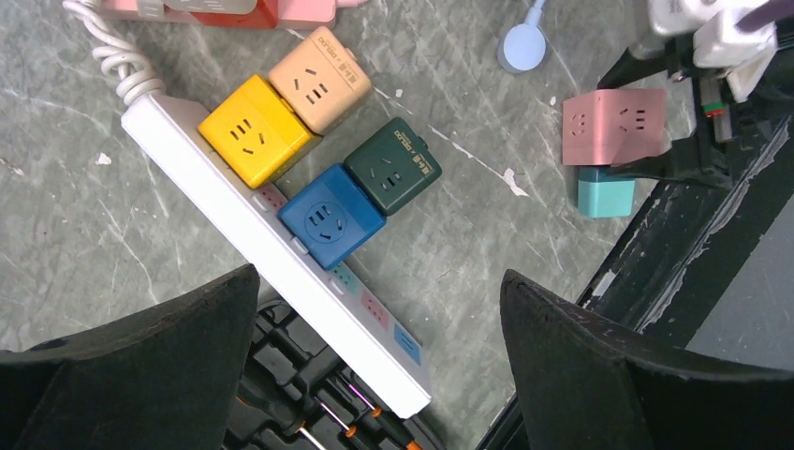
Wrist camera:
> Moving sideways at a steady speed, the teal plug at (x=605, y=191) would exit the picture slowest by heading which way, right or left?
Left.
> Of two statements, 'the yellow cube at (x=257, y=135) is left of the centre' and 'the yellow cube at (x=257, y=135) is right of the centre', which is true, the second or the first?
The first.
> Which side, left or right, should the arm veer to deliberately nudge the teal plug?
Right.
